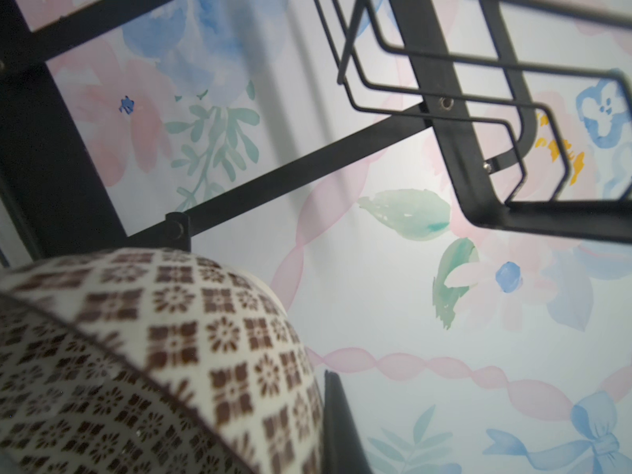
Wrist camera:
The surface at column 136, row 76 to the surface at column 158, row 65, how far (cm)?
about 2.0 centimetres
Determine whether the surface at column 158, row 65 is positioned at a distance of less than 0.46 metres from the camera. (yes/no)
yes
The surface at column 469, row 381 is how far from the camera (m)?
about 0.290 metres
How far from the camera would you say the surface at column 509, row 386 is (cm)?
about 29.5 centimetres
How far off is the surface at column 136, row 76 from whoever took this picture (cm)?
about 21.0 centimetres
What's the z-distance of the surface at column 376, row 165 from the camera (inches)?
about 9.5 inches
